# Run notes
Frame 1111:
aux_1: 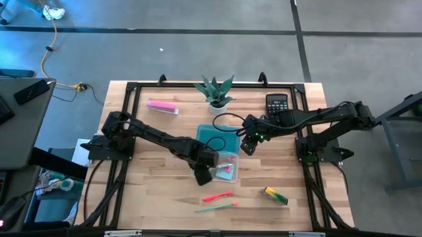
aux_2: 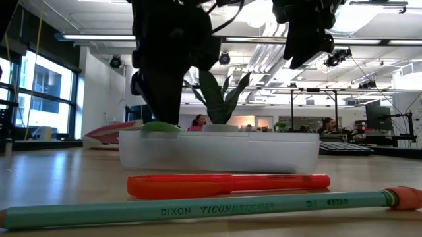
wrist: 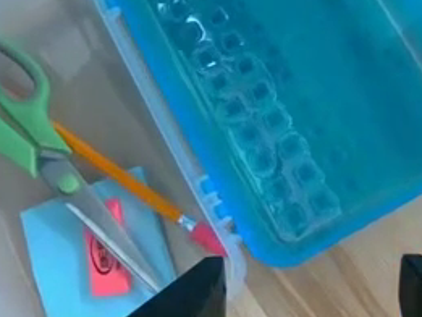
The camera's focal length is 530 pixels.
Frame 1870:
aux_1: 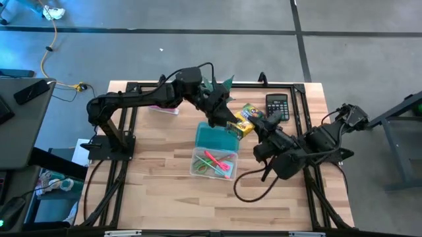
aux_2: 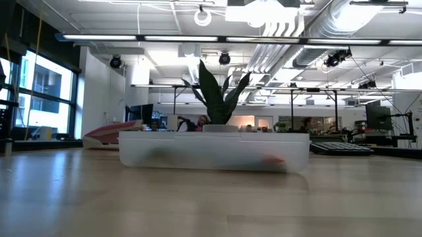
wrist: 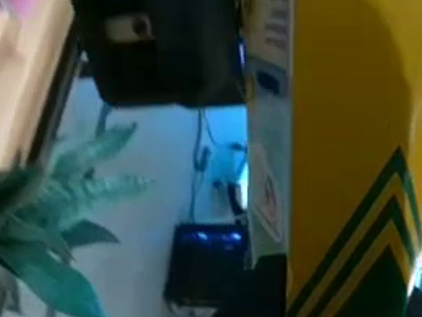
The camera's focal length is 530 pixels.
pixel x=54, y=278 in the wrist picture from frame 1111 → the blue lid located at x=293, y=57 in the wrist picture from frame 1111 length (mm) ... 182
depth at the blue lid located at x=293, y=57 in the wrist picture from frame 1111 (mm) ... 293
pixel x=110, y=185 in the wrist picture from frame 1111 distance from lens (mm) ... 301
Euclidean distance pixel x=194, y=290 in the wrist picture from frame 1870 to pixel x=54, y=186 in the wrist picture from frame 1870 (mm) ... 3140
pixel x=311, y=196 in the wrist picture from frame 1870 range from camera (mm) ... 68
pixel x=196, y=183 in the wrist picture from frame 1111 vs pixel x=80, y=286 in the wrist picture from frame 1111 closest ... pixel x=196, y=183 in the wrist picture from frame 1111
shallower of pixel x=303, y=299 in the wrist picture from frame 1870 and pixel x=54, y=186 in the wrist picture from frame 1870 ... pixel x=303, y=299 in the wrist picture from frame 1870
